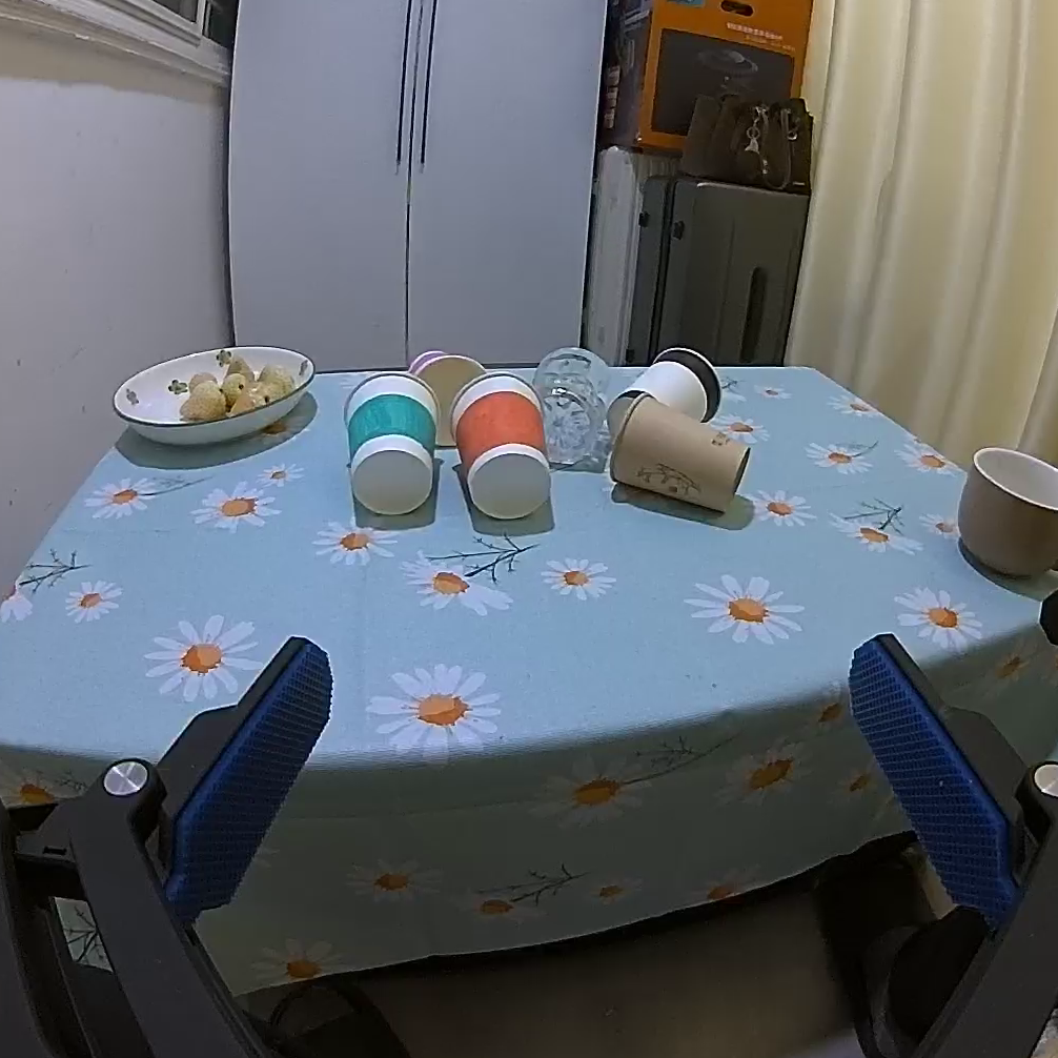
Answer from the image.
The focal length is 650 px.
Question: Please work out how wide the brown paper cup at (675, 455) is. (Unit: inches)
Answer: About 2.2in

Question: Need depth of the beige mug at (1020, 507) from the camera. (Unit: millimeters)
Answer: About 376mm

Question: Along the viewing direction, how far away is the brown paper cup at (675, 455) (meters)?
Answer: About 0.450m

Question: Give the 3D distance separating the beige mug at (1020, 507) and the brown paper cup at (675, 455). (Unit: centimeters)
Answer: About 24.9cm

